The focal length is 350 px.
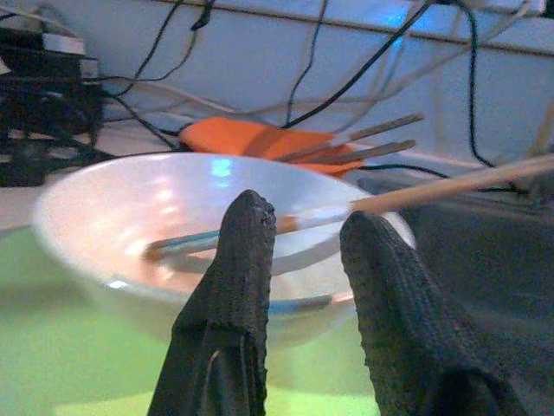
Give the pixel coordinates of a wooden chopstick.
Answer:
(449, 183)

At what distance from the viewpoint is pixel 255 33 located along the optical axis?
476mm

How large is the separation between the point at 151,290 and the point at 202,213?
0.373 feet

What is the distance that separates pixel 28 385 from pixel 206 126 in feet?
0.993

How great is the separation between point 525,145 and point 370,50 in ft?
0.875

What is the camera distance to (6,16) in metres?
0.464

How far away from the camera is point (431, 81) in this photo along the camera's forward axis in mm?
470

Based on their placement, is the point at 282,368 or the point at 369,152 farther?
the point at 369,152

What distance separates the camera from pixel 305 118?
0.499 meters

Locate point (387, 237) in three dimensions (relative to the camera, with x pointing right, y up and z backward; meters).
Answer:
(0.026, -0.006, -0.083)

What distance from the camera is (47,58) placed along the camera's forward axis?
441 mm

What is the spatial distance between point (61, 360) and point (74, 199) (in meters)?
0.074

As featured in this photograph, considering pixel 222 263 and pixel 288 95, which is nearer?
pixel 222 263

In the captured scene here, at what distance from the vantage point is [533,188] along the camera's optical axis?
1.575 ft

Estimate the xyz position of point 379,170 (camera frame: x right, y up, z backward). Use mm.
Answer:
(153, 66, -527)

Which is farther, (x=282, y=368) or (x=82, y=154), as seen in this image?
(x=82, y=154)

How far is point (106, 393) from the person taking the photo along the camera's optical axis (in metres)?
0.151

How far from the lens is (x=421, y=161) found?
0.517m
